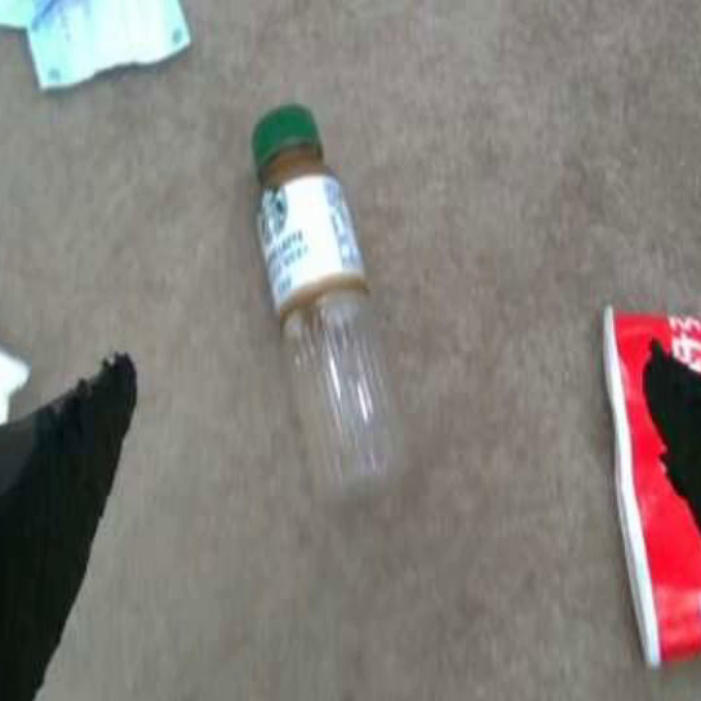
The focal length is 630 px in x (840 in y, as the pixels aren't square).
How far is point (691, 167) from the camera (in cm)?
46.6
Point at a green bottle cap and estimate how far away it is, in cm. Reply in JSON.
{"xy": [288, 125], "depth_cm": 34.6}
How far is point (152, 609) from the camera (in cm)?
31.7
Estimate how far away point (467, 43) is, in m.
0.446
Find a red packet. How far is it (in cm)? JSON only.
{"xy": [684, 616], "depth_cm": 35.8}
